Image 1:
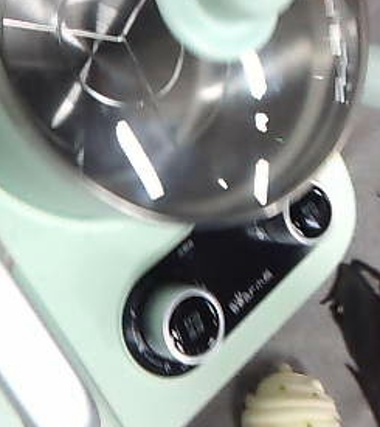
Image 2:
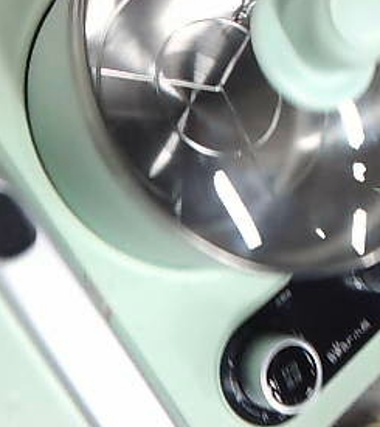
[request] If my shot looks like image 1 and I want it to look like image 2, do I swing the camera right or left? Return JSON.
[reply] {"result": "left"}
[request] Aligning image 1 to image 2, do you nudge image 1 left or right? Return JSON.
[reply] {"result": "right"}
